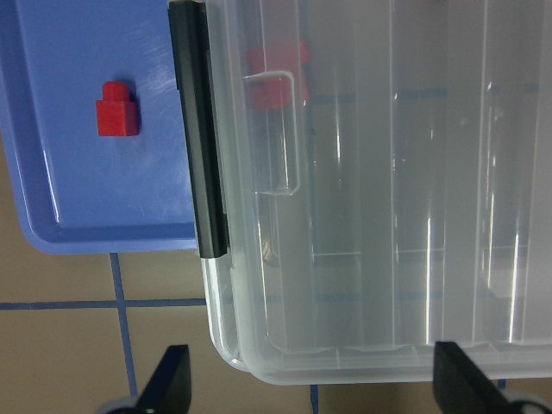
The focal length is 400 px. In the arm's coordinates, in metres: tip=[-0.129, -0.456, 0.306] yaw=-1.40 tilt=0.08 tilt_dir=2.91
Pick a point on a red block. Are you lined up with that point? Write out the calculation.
Red block: pixel (116, 109)
Where the gripper would land: (299, 207)
Offset right in the image ≈ -0.190 m
Offset up in the image ≈ 0.115 m
Image right, in the arm's axes = (cos(yaw), sin(yaw)) = (cos(-1.40), sin(-1.40)) = (0.170, -0.985)
Image up, in the arm's axes = (-sin(yaw), cos(yaw)) = (0.985, 0.170)
Move = offset right × image right + offset up × image up = -0.190 × (0.170, -0.985) + 0.115 × (0.985, 0.170) = (0.081, 0.207) m
Goal = tip + move = (-0.129, -0.456) + (0.081, 0.207) = (-0.048, -0.249) m
Distance to move = √(0.081² + 0.207²) = 0.222 m
Lined up (within 0.02 m)? 0.222 ≥ 0.02, so no
